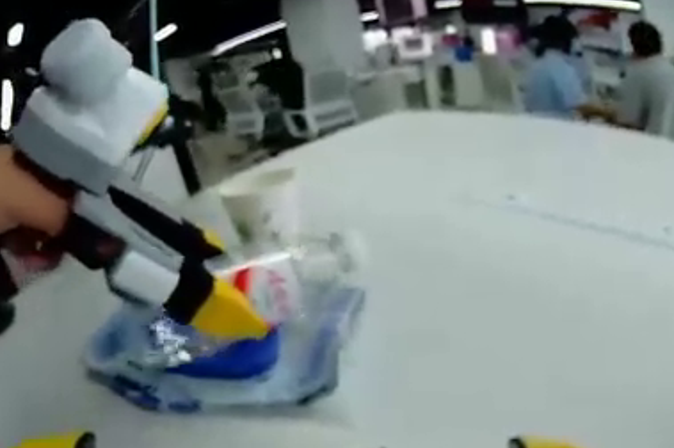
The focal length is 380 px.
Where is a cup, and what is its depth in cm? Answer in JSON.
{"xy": [264, 207], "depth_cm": 31.2}
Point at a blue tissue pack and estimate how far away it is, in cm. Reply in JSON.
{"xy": [283, 370], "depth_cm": 22.7}
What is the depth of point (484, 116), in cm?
79.6
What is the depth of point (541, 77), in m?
1.519
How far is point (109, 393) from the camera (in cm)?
24.9
